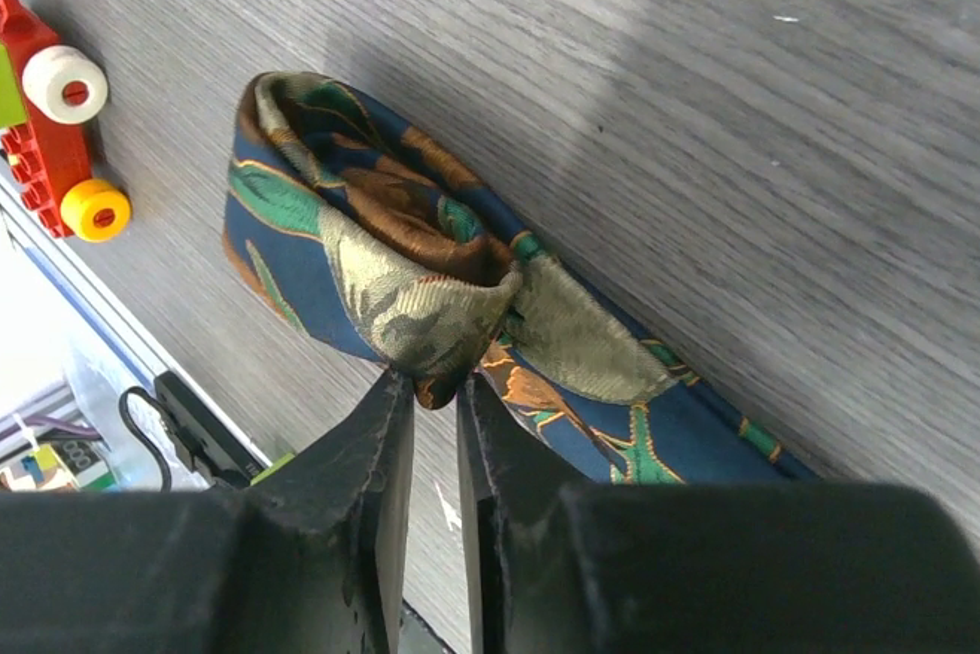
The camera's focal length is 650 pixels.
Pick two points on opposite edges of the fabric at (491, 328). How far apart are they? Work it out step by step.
True size: about 4.2 cm
Edges: (429, 407), (551, 254)
Size in pixels = sqrt((551 - 429)^2 + (407 - 254)^2) = 196 px
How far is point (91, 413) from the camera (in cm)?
60.4
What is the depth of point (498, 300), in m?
0.122
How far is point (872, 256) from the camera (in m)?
0.101
